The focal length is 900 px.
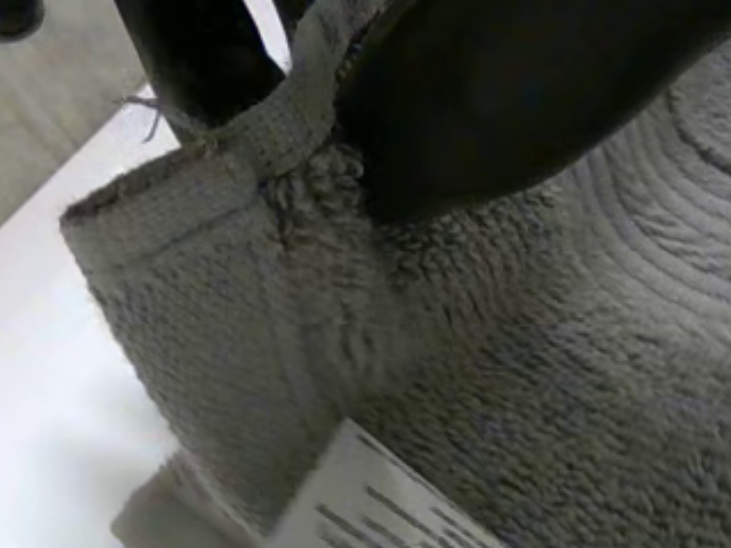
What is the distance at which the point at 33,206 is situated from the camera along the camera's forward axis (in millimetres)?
539

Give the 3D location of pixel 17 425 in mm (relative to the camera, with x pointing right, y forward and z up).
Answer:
(-122, 302, -53)

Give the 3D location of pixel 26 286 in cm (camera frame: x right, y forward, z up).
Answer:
(-16.5, 42.3, -0.6)

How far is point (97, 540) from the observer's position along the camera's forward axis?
0.222m

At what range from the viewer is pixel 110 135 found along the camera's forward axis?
559mm

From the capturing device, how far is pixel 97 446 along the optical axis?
0.851ft

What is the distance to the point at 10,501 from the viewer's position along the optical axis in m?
0.262

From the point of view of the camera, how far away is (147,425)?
0.254m

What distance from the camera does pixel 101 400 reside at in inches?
11.04

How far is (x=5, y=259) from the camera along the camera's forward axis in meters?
0.482

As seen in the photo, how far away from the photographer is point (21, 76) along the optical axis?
557 millimetres

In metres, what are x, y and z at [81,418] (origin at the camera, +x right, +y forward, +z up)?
(-0.091, 0.280, -0.047)
